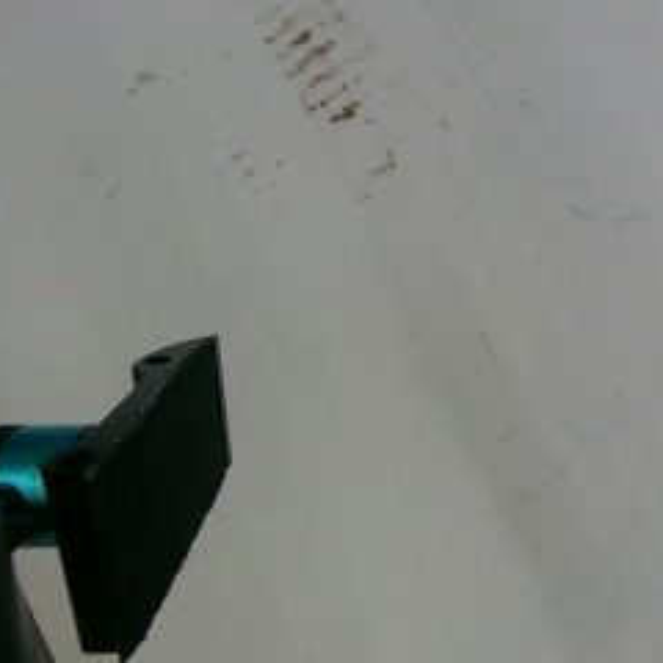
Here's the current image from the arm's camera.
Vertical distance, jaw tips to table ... 154 millimetres.
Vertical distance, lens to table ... 267 millimetres.
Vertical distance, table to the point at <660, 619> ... 0 millimetres.
